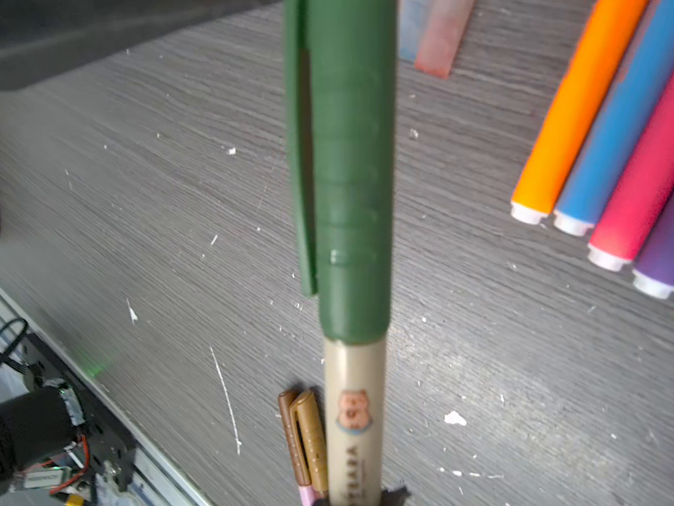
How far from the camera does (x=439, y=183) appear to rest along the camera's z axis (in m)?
0.190

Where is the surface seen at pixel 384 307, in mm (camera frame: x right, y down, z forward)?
(8, 9, 68)

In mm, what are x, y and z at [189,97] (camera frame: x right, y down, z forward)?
(-93, -91, 276)

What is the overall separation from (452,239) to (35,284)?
0.456 meters

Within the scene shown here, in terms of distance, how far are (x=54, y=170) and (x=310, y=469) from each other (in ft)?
1.100

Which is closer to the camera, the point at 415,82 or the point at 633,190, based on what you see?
the point at 633,190

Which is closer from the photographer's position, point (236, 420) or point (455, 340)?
point (455, 340)

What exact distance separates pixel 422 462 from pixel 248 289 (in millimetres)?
145

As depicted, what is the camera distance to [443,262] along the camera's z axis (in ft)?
0.637

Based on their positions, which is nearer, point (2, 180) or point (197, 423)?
point (197, 423)

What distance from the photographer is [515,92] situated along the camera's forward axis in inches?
6.60

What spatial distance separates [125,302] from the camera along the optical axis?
1.175ft

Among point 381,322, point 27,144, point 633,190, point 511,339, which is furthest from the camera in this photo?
point 27,144

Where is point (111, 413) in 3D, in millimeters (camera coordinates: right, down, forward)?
(-216, 146, 401)

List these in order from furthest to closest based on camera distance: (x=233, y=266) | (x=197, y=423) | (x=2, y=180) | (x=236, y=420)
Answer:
(x=2, y=180), (x=197, y=423), (x=236, y=420), (x=233, y=266)

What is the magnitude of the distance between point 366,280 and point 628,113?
4.94 inches

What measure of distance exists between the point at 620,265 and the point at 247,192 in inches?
7.81

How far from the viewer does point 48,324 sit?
450 millimetres

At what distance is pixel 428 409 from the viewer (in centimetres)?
20.9

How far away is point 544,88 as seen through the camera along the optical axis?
0.161 meters

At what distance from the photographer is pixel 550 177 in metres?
0.151

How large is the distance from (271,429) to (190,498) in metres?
0.135

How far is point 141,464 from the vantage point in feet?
1.266
